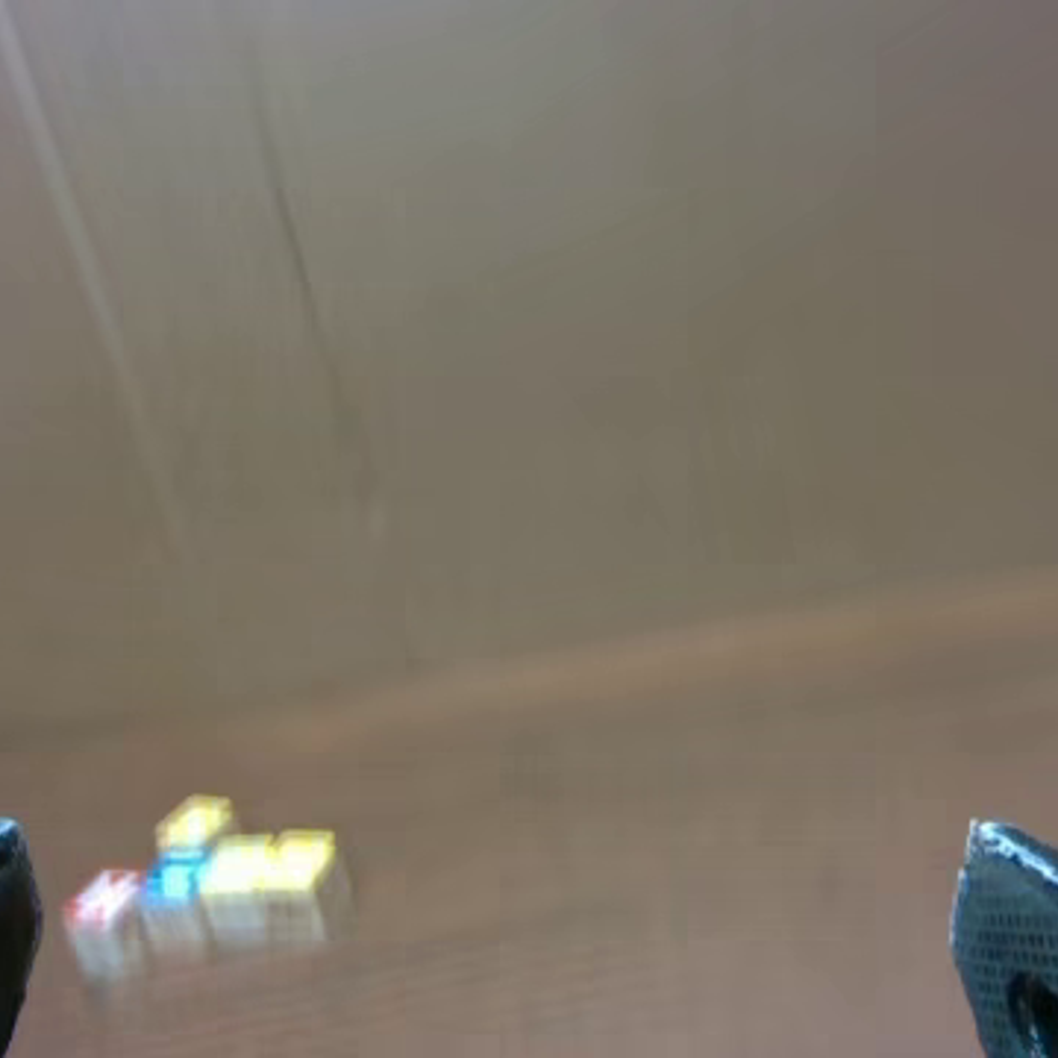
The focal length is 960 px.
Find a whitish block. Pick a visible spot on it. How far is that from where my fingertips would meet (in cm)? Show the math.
Where the fingertips would meet: at (489, 875), depth ≈ 9.5 cm
Whitish block: at (98, 915), depth ≈ 43.7 cm
Ahead = object depth − fingertip depth = 43.7 − 9.5 = 34.2 cm
Right of the fingertips ≈ -18.1 cm
Down from the fingertips ≈ 14.5 cm
Total distance = √(ahead² + right² + down²) = √(34.2² + (-18.1)² + 14.5²) = 41.3 cm
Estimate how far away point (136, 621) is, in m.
0.689
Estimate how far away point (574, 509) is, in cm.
62.1
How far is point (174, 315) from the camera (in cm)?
61.0
